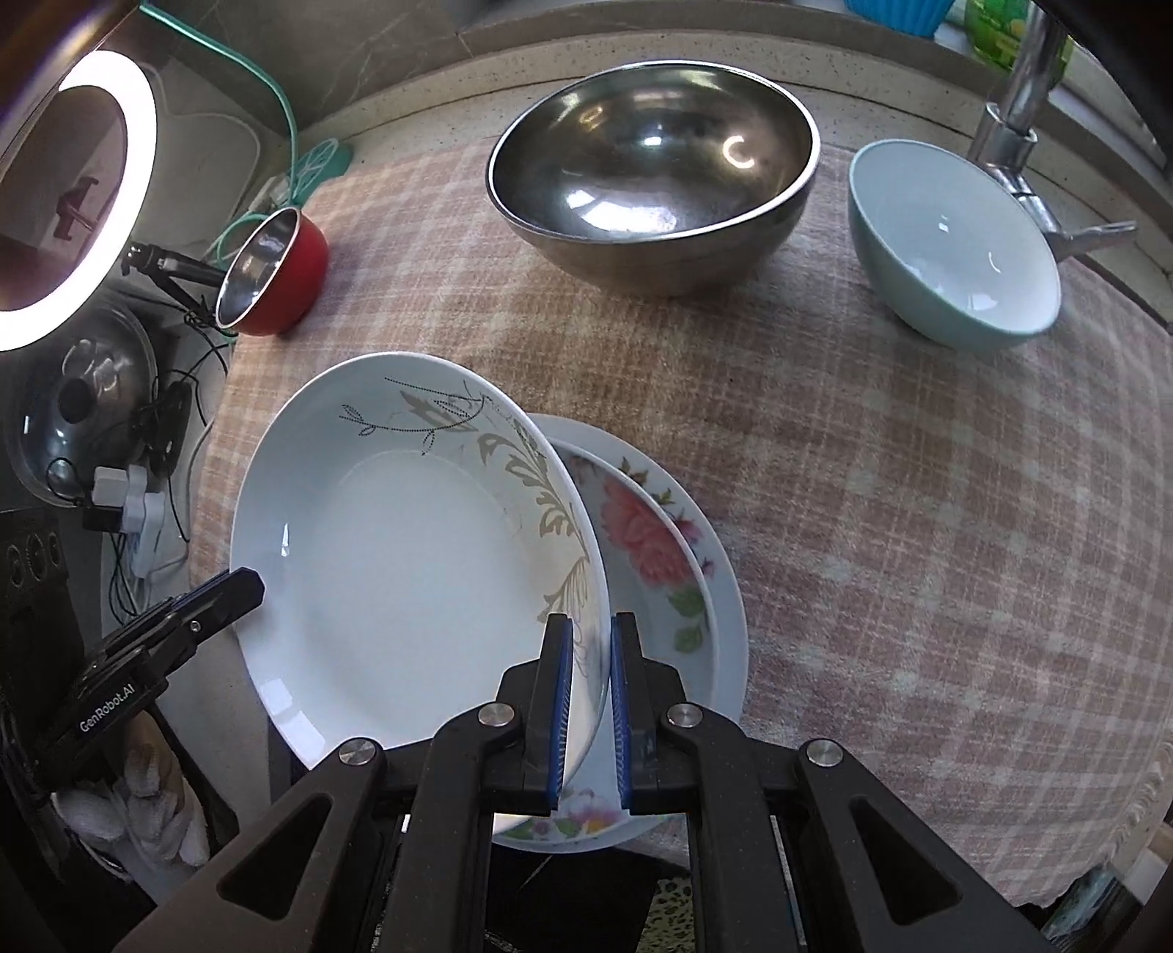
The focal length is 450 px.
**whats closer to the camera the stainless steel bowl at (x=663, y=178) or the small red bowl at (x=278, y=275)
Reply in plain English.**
The stainless steel bowl is in front.

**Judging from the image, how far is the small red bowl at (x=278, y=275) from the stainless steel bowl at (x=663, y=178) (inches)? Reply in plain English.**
10.1 inches

